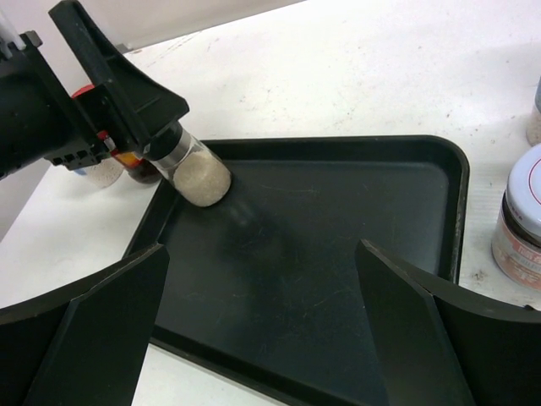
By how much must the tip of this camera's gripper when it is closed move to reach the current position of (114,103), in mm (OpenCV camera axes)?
(-102, -89, 76)

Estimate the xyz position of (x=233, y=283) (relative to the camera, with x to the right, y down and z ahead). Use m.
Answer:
(-0.038, 0.078, 0.332)

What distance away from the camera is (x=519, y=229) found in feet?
0.587

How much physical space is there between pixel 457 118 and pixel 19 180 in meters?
0.763

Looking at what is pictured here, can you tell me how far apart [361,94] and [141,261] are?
13.38 inches

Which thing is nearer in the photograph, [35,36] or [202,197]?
[35,36]

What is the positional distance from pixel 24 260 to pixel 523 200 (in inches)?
25.16

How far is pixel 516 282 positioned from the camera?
229 mm

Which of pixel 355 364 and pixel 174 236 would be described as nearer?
pixel 355 364

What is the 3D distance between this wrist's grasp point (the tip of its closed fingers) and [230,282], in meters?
0.199

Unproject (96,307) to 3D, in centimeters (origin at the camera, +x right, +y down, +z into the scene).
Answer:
(-4.7, 2.7, 8.9)

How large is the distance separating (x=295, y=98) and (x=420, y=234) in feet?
0.795

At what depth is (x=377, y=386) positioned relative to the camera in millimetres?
237

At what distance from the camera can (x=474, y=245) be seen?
10.08 inches

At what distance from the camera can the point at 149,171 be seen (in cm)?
45.1

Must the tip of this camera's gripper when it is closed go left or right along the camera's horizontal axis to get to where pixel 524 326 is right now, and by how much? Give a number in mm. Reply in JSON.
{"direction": "right", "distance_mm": 43}

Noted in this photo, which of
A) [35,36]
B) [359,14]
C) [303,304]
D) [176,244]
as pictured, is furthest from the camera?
[359,14]

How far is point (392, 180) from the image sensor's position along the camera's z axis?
1.025 feet

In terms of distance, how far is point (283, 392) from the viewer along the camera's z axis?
24.7 centimetres

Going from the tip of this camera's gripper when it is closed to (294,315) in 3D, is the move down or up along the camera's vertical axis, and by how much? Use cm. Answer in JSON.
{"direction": "down", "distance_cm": 7.6}

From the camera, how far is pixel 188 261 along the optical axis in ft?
1.222

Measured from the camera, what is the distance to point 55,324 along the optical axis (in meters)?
0.072

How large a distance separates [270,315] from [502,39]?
1.188 feet

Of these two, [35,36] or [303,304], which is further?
[303,304]

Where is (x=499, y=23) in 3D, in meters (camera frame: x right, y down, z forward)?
(0.242, -0.194, 0.350)

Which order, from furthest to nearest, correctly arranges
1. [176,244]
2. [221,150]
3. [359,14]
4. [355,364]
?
[359,14] > [221,150] > [176,244] > [355,364]

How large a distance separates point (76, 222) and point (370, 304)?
515 millimetres
